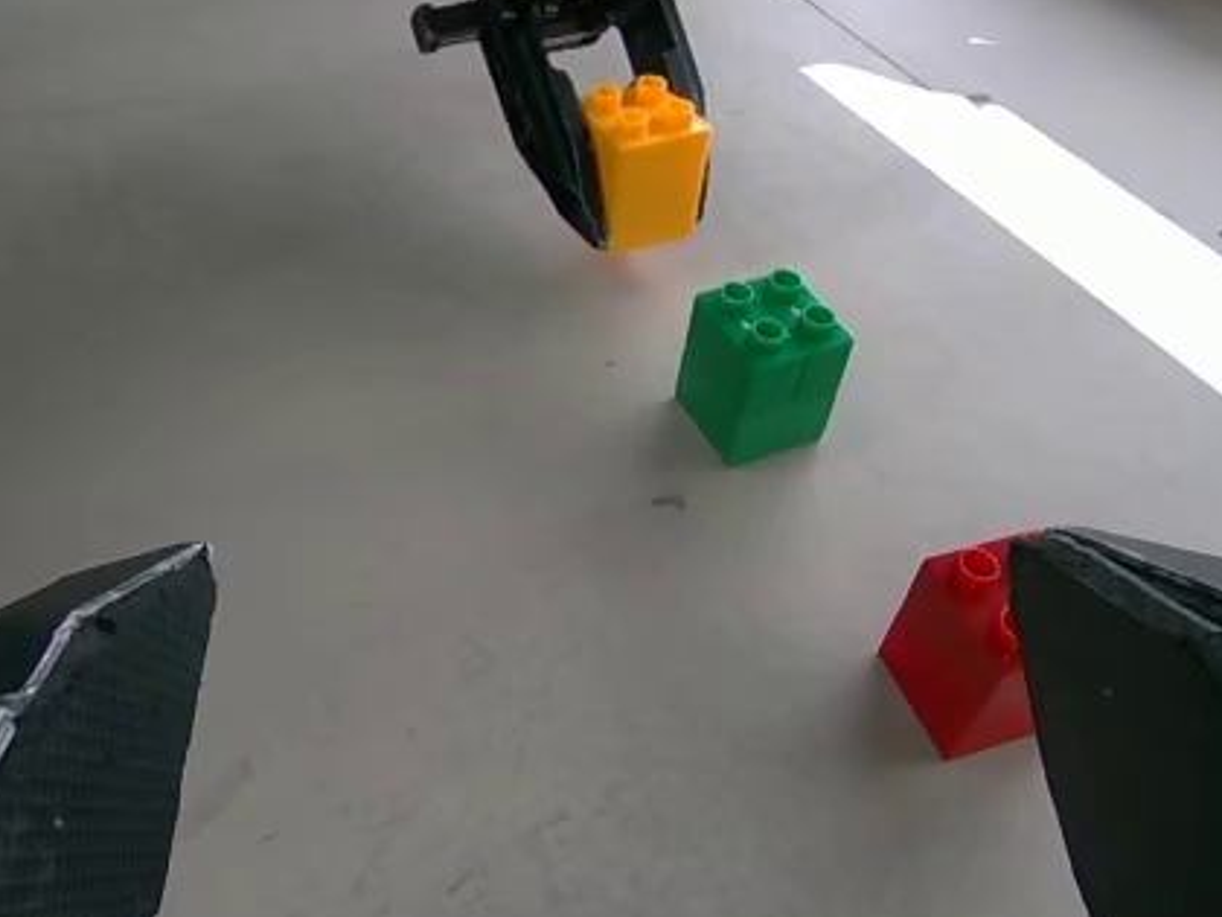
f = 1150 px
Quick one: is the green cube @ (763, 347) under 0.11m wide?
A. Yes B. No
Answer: A.
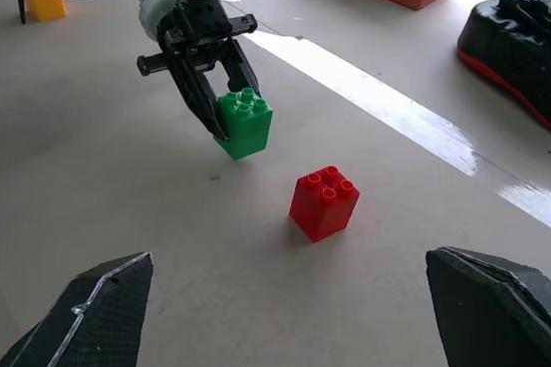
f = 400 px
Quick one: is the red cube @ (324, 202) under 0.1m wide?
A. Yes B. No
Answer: A.
